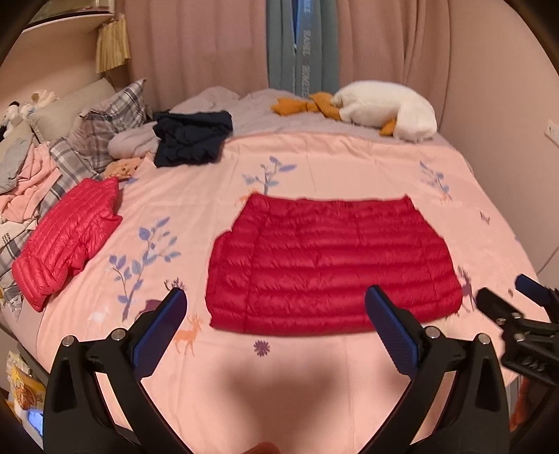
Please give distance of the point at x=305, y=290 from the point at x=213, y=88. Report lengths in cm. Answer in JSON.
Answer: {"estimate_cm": 141.8}
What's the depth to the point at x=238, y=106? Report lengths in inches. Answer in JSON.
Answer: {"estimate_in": 41.3}
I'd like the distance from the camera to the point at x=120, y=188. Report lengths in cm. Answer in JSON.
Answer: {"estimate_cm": 62.8}
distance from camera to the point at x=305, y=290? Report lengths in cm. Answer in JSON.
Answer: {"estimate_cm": 28.6}
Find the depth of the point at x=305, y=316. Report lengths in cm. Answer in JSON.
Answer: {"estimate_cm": 27.4}
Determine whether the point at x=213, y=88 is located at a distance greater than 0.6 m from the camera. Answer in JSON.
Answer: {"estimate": true}
